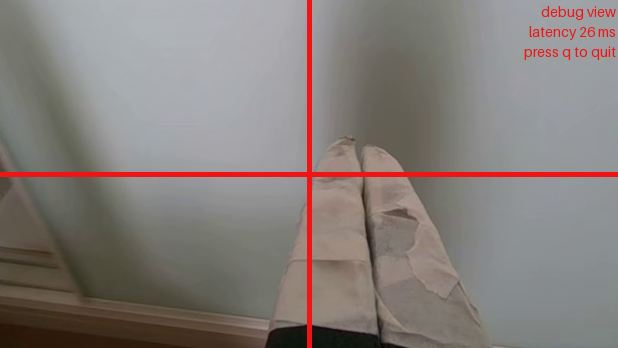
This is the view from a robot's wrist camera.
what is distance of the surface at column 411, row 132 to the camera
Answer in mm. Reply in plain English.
About 492 mm from the camera.
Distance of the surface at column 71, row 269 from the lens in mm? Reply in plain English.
The surface at column 71, row 269 sits about 756 mm away.
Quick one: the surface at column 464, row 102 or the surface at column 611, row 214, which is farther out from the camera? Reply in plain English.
Looks like the surface at column 611, row 214.
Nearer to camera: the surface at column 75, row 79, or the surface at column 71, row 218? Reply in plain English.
the surface at column 75, row 79
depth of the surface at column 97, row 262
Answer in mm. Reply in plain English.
Its depth is about 732 mm.
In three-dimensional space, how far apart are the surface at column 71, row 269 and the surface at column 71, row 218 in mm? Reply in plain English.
approx 133 mm
